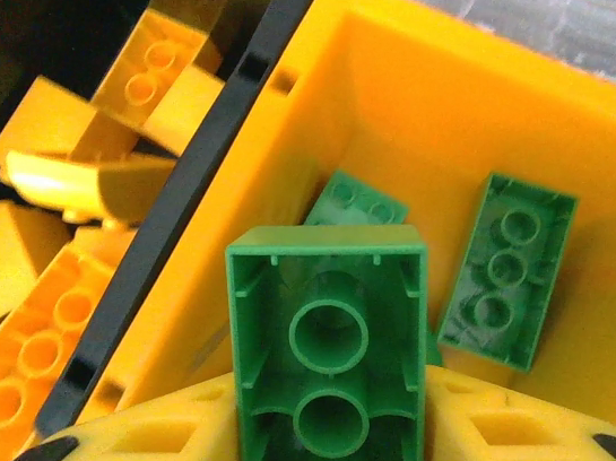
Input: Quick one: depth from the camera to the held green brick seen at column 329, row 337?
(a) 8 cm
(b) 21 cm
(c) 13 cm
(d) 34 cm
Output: (a)
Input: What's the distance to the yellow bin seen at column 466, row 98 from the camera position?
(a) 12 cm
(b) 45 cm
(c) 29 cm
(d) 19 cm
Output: (a)
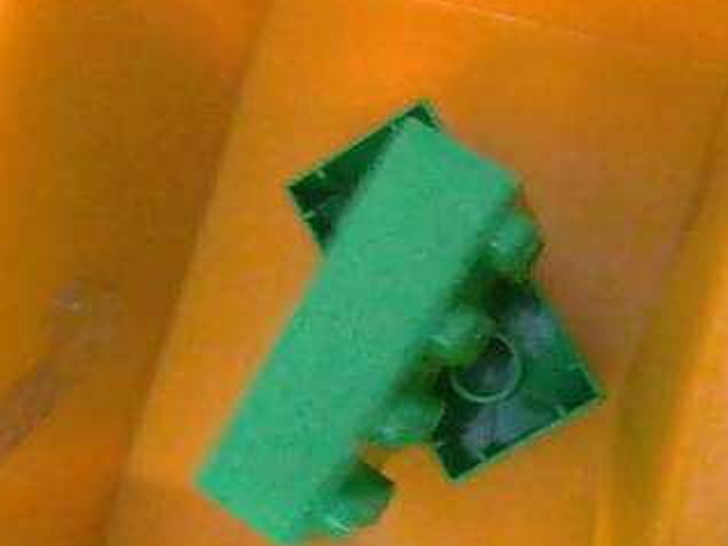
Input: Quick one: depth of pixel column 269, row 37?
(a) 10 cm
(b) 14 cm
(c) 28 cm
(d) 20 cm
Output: (d)
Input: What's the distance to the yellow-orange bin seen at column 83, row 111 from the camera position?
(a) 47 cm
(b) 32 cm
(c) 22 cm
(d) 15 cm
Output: (d)
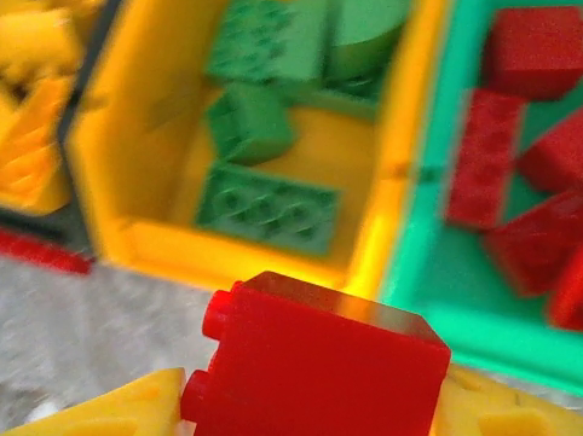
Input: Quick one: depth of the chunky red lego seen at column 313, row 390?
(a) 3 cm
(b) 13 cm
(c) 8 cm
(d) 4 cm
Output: (c)
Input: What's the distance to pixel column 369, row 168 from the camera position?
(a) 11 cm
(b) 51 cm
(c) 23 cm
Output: (c)
